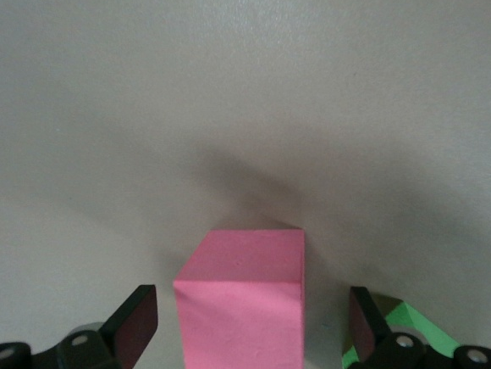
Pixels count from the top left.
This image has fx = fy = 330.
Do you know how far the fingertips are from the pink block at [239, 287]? 2.9 centimetres
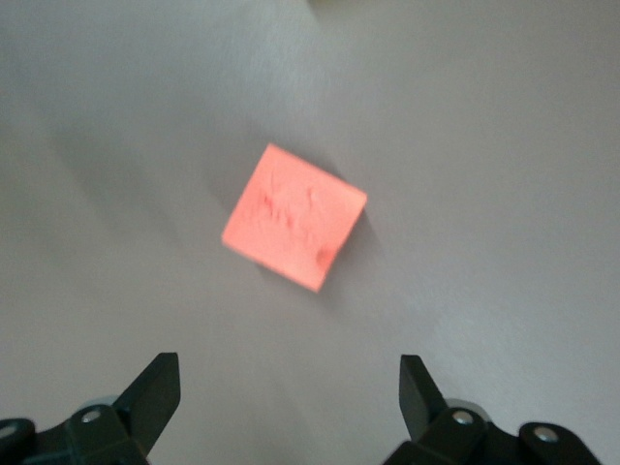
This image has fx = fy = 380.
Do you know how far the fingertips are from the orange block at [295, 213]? 8.6 centimetres
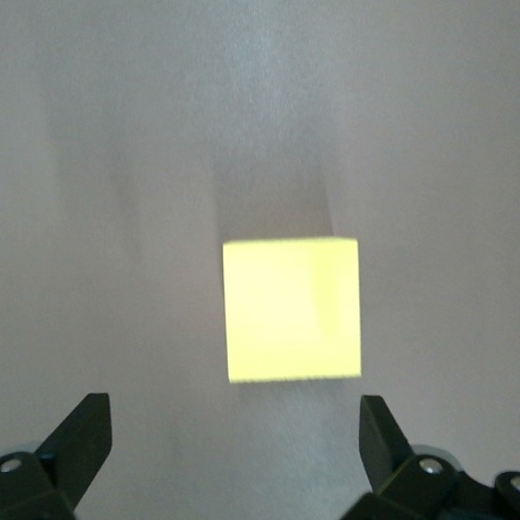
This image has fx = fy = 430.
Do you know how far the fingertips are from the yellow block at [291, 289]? 6.3 centimetres
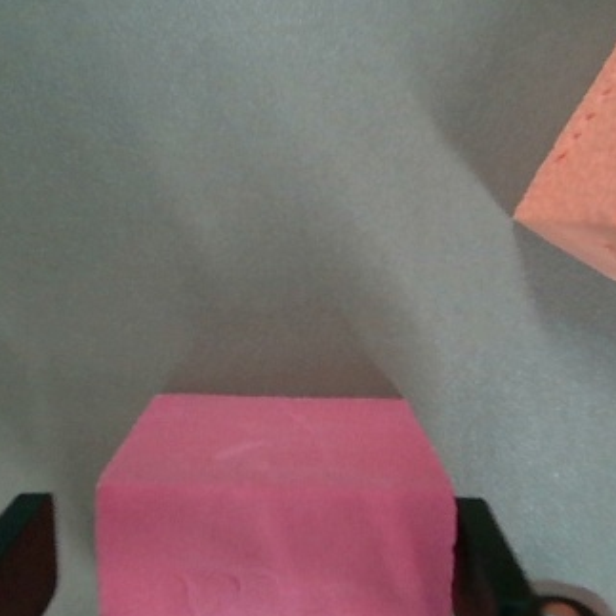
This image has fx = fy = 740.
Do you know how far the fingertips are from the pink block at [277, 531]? 4.5 centimetres
